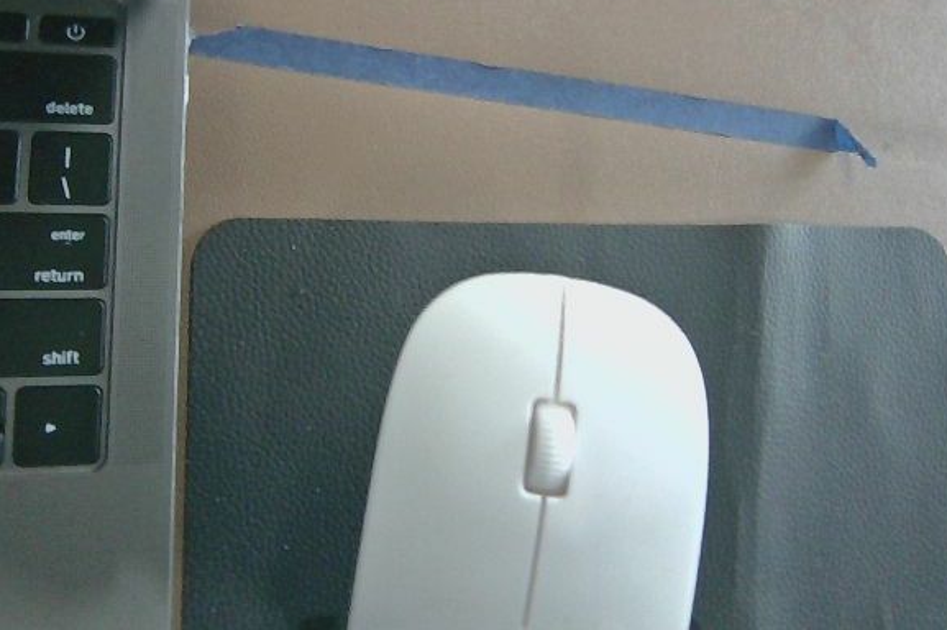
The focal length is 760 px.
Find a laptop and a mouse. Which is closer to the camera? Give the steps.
Laptop: pixel (51, 173), depth: about 17.0 cm
Mouse: pixel (535, 450), depth: about 12.5 cm
Comparison: 12.5 < 17.0
Closer to the camera: mouse
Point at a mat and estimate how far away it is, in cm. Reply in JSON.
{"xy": [841, 383], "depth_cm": 20.6}
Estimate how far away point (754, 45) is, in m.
0.219
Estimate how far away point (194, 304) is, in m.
0.178
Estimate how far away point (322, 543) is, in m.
0.175
